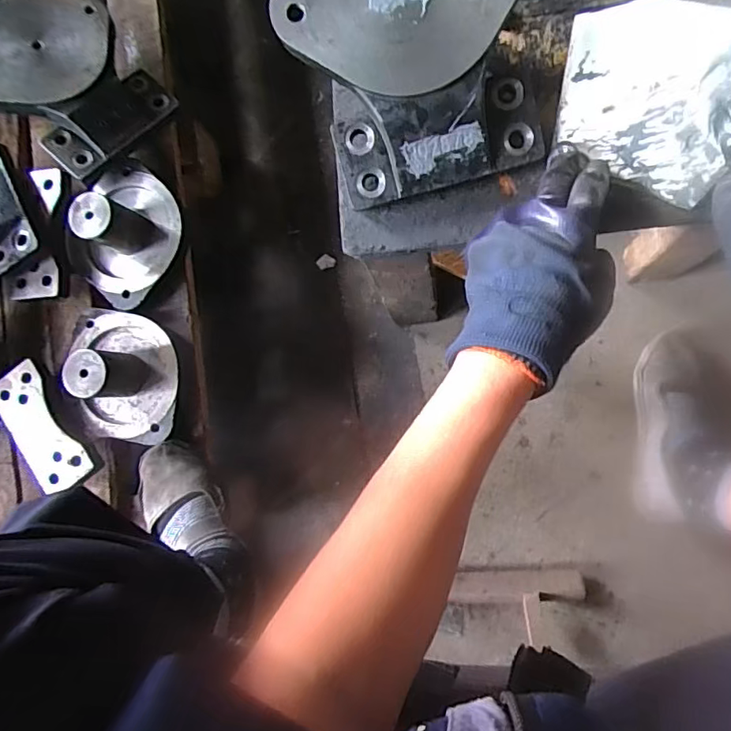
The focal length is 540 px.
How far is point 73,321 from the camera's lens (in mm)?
573

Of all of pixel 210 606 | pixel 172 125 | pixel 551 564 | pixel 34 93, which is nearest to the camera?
pixel 210 606

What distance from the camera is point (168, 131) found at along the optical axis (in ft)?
1.911

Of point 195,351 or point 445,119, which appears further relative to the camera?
point 195,351

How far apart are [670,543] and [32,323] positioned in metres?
0.764

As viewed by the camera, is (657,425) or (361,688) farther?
(657,425)

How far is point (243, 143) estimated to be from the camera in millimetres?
709

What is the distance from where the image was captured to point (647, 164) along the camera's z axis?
35.8cm

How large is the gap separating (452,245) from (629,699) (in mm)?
327

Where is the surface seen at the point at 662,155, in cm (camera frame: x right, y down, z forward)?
(20.5, -14.5, 35.6)

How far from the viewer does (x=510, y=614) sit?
2.165 feet

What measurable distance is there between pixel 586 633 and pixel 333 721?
1.715 ft

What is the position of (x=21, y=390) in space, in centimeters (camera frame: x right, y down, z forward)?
(-32.5, 2.3, 52.9)

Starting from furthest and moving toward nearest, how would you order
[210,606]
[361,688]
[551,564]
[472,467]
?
1. [551,564]
2. [210,606]
3. [472,467]
4. [361,688]

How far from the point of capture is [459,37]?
0.327 metres

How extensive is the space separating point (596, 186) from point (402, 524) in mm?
238

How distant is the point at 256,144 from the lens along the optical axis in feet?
2.326

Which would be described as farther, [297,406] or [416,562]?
[297,406]

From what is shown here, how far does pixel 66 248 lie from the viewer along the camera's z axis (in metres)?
0.551

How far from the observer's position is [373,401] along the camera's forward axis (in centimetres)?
69.9

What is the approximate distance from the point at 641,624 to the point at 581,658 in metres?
0.083

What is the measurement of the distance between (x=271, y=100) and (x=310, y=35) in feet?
1.405

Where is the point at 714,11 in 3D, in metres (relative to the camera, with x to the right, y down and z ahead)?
(0.245, -0.249, 0.357)
